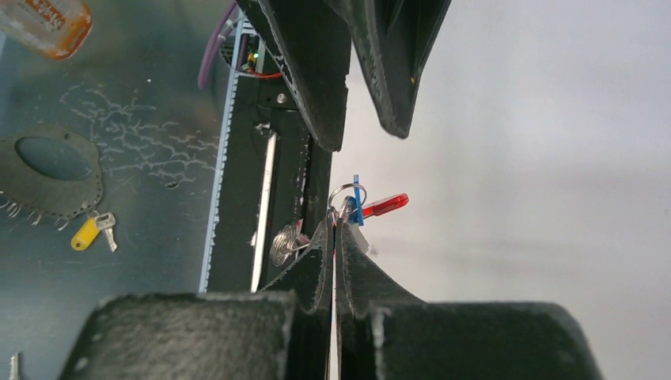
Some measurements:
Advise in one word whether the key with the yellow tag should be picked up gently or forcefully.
Gently
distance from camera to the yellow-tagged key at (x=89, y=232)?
0.459 m
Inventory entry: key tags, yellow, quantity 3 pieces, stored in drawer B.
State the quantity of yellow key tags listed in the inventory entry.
3 pieces
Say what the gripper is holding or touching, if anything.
A key ring with a red item
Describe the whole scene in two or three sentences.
A dark gripper is seen up close, with a key ring and a red item at its tips. On the left is a dark, scuffed surface with a yellow-tagged key, a dark flat piece with an oval opening, and part of an orange-and-clear container. A plain pale surface fills the right side.
